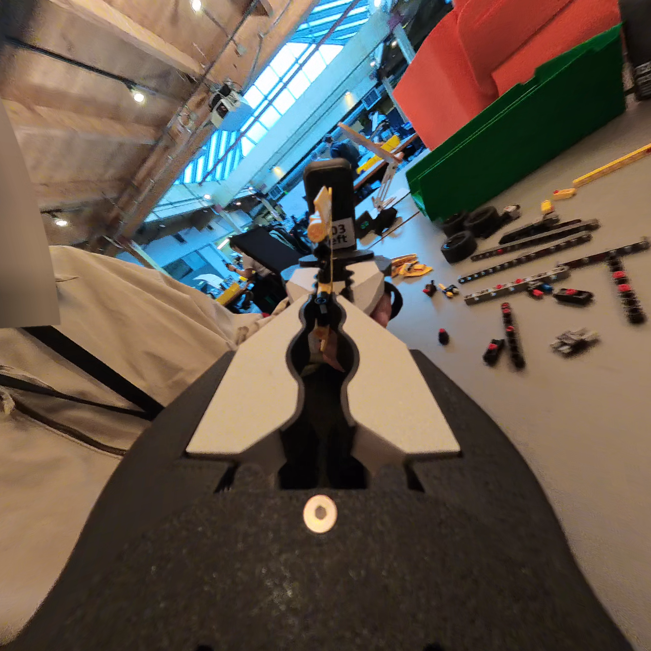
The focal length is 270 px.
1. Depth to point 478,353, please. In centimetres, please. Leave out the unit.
23.5
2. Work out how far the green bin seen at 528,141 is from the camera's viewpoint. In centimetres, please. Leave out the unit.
40.9
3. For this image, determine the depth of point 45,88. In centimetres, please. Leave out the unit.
277.7
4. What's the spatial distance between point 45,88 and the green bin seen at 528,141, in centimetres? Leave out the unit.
447.7
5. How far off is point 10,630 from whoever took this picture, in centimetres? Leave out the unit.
15.1
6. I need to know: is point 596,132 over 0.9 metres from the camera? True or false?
false
